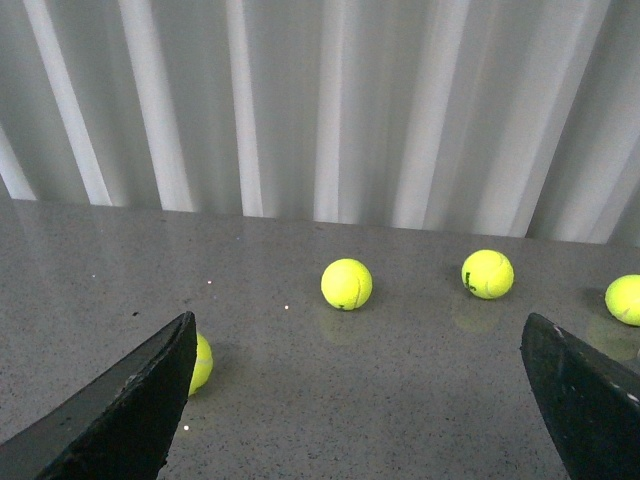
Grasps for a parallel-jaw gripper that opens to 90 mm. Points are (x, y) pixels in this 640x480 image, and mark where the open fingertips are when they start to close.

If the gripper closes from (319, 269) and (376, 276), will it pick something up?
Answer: No

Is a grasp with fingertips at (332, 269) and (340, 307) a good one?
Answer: Yes

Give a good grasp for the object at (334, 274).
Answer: [[315, 287], [379, 284]]

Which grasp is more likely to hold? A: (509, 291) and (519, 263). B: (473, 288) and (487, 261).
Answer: B

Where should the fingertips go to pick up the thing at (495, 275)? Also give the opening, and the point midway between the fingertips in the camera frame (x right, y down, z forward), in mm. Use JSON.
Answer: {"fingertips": [[457, 263], [518, 287]], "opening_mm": 89, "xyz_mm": [243, 43, 580]}

